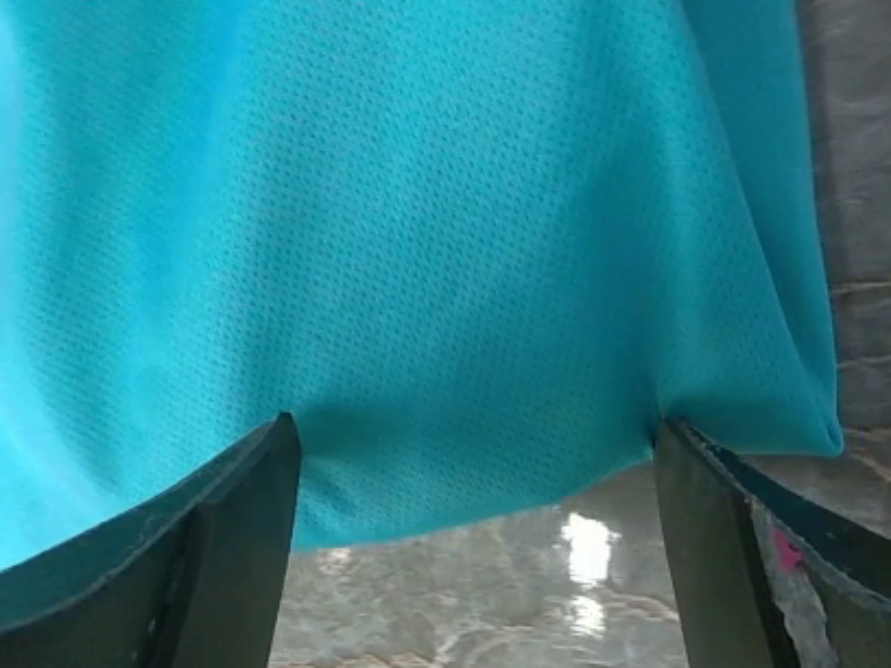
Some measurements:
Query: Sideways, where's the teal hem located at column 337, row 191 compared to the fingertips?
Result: Left: 23 millimetres.
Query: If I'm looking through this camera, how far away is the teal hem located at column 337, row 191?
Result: 144 millimetres.
